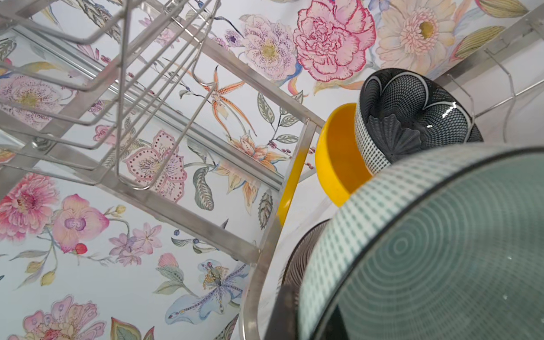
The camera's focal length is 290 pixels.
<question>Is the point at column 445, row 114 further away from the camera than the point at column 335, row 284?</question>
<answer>yes</answer>
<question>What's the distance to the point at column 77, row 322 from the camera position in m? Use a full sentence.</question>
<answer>Along the camera's viewing axis, the point at column 77, row 322 is 0.614 m out.</answer>
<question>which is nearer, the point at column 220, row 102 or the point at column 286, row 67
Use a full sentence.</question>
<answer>Of the point at column 220, row 102 and the point at column 286, row 67, the camera is closer to the point at column 286, row 67.</answer>
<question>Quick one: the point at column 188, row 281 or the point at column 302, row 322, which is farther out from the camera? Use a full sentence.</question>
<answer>Of the pair the point at column 302, row 322 and the point at column 188, row 281, the one farther out is the point at column 188, row 281.</answer>
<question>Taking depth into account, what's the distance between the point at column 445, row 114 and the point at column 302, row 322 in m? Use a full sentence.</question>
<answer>Taking depth into account, the point at column 445, row 114 and the point at column 302, row 322 are 0.242 m apart.</answer>
